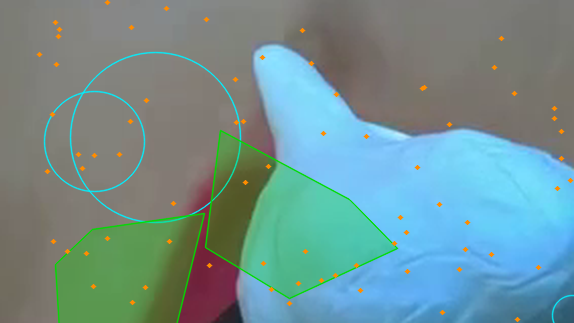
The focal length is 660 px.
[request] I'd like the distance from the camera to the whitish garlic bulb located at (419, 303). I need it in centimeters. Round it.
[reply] 8 centimeters.
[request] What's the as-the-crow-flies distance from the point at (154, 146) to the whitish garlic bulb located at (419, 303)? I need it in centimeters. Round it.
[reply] 16 centimeters.
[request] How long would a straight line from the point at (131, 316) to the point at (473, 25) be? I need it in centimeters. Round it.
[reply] 16 centimeters.
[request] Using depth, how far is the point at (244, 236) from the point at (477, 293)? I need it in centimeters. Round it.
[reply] 16 centimeters.
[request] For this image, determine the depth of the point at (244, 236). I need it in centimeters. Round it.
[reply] 23 centimeters.
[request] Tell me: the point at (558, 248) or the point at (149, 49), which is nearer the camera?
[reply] The point at (558, 248).
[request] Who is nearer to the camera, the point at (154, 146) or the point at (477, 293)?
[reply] The point at (477, 293).
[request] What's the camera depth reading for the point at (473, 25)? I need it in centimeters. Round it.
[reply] 23 centimeters.
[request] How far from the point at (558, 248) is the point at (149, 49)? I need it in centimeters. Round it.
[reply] 17 centimeters.
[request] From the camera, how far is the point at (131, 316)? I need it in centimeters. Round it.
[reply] 24 centimeters.
